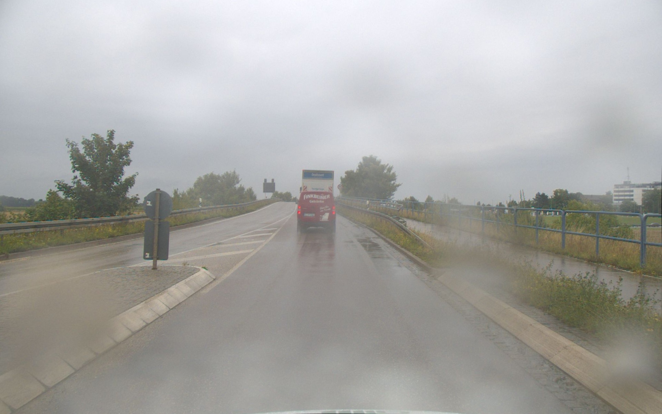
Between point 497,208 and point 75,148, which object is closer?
point 497,208

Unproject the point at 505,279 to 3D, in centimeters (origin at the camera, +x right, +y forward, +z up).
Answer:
(291, 957, -124)

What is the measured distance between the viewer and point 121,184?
31.4 m

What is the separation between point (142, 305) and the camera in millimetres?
7561

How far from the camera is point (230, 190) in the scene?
252ft

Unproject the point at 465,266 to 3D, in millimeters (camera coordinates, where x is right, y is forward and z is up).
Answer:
(2800, 12081, -1300)

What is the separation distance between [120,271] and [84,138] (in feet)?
76.8

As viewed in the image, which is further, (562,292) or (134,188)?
(134,188)

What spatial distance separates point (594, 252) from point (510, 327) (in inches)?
324

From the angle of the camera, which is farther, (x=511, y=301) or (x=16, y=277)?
(x=16, y=277)

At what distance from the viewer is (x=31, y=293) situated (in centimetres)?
850

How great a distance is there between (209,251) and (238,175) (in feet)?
207

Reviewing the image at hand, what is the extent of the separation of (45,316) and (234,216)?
3700 centimetres

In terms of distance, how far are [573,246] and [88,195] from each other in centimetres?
2460

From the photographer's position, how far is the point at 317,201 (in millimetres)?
25622

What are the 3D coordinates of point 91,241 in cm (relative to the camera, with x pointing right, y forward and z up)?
(-879, 2002, -130)

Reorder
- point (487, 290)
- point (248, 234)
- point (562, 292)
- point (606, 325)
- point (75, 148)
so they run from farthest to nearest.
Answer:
point (75, 148)
point (248, 234)
point (487, 290)
point (562, 292)
point (606, 325)

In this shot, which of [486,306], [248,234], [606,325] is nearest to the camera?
[606,325]

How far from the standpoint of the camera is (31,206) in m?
23.1

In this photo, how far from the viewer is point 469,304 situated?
8731 mm

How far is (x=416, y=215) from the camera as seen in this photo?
128 feet

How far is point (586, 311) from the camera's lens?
6.39 meters

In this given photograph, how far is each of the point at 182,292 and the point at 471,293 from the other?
481 cm
